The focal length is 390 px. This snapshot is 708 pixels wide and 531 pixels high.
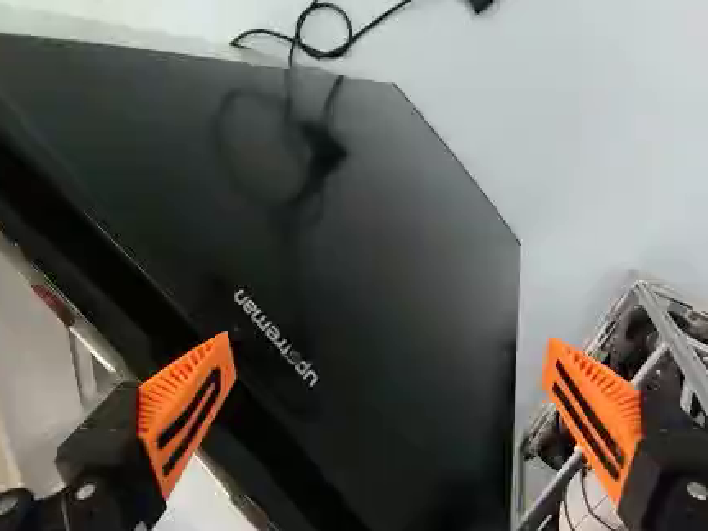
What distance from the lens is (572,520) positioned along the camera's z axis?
570mm

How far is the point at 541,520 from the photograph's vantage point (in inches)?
28.66

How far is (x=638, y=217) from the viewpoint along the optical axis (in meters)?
0.765

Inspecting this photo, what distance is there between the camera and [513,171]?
82.9 cm

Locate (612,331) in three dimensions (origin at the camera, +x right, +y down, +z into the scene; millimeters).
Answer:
(546, 141, 785)

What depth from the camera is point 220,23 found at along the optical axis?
38.22 inches

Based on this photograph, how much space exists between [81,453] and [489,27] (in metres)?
0.901

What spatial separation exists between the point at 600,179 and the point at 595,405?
2.627 ft

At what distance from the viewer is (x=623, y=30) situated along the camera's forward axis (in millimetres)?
675

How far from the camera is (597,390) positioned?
0.132 metres

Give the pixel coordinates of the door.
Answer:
(338, 230)

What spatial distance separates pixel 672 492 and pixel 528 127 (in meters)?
0.825

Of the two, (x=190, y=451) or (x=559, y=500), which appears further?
(x=559, y=500)

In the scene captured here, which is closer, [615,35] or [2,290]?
[2,290]

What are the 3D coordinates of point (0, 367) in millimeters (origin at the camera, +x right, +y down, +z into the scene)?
(-268, 78, 319)

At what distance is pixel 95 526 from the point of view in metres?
0.102

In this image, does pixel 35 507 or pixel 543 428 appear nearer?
pixel 35 507

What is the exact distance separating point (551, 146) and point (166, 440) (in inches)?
33.96
